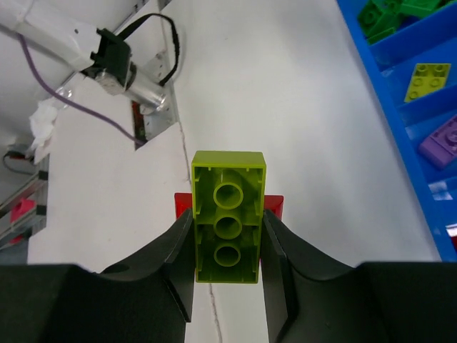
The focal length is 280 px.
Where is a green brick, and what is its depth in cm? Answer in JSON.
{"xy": [227, 178], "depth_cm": 12.2}
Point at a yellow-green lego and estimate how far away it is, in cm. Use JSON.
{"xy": [429, 78], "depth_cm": 30.2}
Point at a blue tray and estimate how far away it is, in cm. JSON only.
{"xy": [427, 39], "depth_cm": 30.8}
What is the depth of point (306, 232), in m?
0.363
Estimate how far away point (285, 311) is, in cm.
7.7
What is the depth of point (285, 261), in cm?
8.0
